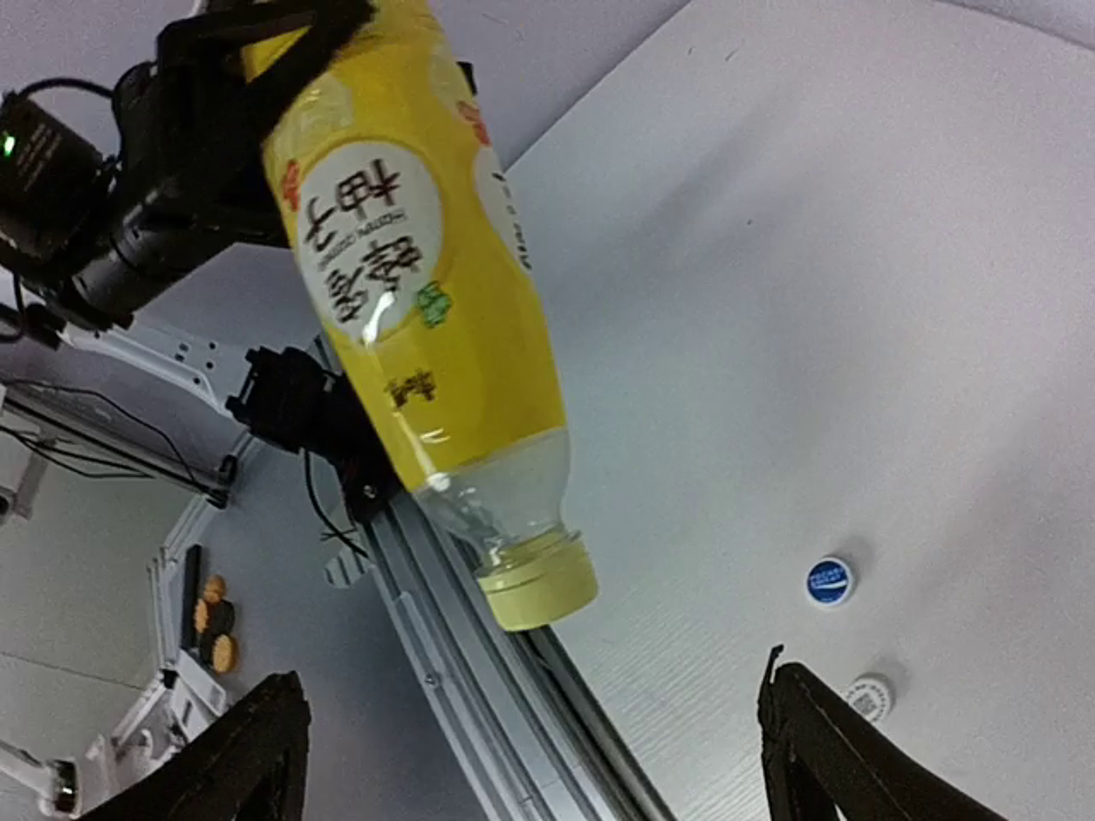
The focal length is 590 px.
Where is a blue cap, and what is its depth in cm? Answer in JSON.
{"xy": [830, 580], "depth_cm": 29.7}
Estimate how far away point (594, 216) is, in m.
0.56
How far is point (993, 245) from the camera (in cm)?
31.5
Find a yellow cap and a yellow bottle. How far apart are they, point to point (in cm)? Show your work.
Yellow cap: at (544, 582), depth ≈ 14.4 cm
Yellow bottle: at (385, 178), depth ≈ 13.5 cm
Gap across the image ≈ 10.8 cm
Depth gap = 14.4 - 13.5 = 0.9 cm
Straight-line distance = √(gap across the image² + depth gap²) = √(10.8² + 0.9²) = 10.8 cm
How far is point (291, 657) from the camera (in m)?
0.54
